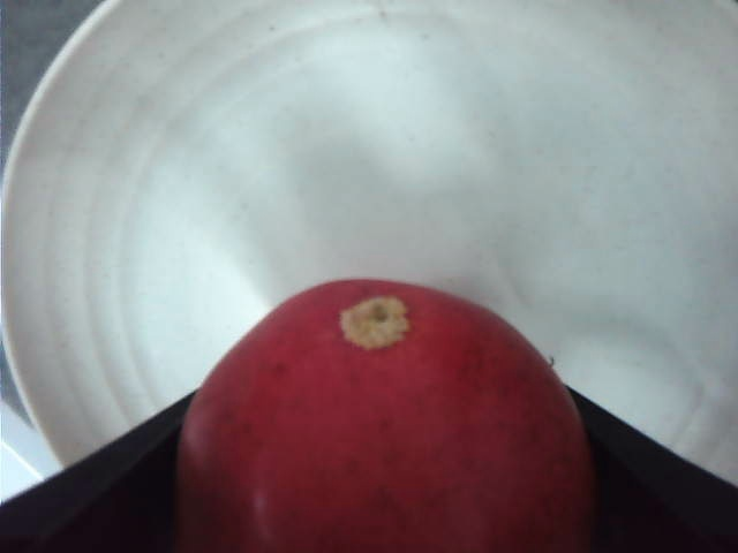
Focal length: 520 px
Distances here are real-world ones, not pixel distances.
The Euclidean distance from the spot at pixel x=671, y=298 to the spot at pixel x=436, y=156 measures 70 millimeters.
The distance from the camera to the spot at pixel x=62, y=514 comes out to 63 millimeters.
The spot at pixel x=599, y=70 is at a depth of 117 millimeters.
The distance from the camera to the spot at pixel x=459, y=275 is 139 millimeters.
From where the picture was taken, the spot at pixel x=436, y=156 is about 130 millimeters away.
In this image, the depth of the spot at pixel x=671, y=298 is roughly 134 millimeters.
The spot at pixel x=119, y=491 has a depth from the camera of 74 millimeters.
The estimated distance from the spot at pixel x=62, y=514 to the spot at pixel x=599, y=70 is 127 millimeters.
